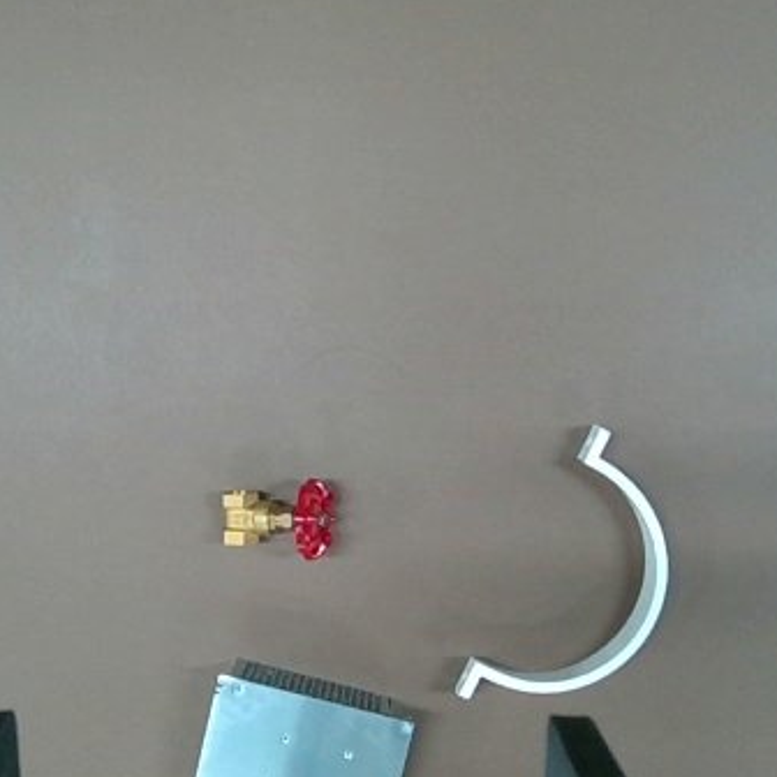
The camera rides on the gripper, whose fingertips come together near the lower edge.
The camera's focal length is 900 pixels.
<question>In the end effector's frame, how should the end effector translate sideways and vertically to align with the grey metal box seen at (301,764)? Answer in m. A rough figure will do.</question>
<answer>0.01 m to the left, then 0.19 m down</answer>
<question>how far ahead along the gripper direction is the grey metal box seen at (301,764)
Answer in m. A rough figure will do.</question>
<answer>0.40 m</answer>
